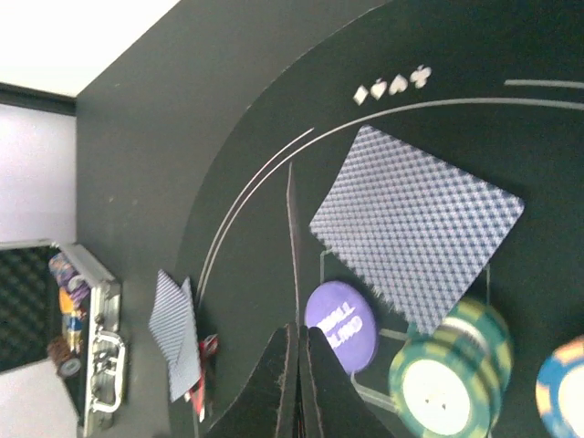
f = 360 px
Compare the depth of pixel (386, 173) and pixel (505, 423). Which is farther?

Pixel (386, 173).

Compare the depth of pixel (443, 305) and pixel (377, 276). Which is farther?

Pixel (377, 276).

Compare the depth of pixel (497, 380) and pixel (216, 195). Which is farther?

Pixel (216, 195).

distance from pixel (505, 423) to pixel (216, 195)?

8.7 inches.

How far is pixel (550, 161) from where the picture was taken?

4.9 inches.

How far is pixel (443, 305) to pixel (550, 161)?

2.5 inches.

